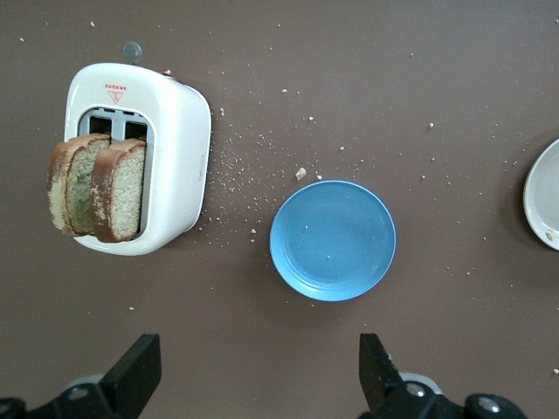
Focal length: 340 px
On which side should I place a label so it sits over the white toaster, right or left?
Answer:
left
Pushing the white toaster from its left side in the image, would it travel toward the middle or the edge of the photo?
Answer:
the middle
